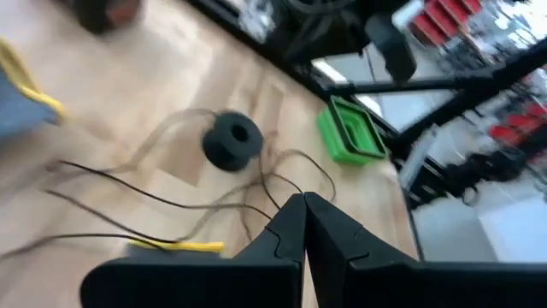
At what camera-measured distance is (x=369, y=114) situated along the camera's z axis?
650 mm

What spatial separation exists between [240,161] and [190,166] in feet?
0.179

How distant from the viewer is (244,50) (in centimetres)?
49.7

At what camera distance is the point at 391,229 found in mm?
469

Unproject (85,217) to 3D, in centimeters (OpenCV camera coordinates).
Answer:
(-15.0, 4.8, 21.6)

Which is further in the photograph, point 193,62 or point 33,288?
point 193,62

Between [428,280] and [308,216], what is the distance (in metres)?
0.052

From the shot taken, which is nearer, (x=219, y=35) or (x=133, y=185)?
(x=133, y=185)

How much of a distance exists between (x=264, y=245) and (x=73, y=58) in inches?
12.83

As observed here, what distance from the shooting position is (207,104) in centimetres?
36.5

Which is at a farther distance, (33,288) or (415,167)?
(415,167)

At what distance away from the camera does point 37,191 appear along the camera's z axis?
206mm

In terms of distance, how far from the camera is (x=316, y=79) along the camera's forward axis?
0.555 m

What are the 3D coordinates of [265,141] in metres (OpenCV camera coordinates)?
(-0.014, -0.021, 0.396)

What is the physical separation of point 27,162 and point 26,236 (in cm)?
6.0

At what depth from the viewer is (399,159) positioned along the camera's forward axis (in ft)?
2.077

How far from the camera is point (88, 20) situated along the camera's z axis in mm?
298

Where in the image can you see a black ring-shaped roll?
(231, 141)
